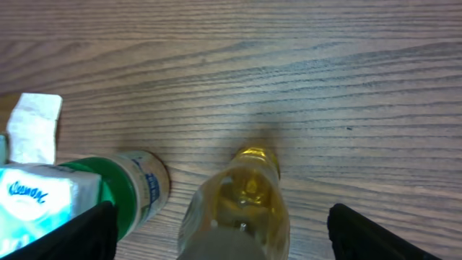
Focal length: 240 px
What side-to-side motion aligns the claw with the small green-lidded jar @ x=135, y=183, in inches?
Looks like 2.7 in to the left.
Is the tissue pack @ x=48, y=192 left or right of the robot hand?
Left, I think.
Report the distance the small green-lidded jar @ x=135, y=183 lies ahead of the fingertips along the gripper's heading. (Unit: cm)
About 6.7 cm, forward only.
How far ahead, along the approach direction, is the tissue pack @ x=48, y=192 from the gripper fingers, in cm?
The tissue pack @ x=48, y=192: 2.5 cm.
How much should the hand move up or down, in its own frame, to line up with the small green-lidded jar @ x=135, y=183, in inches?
Move 1.4 in down.
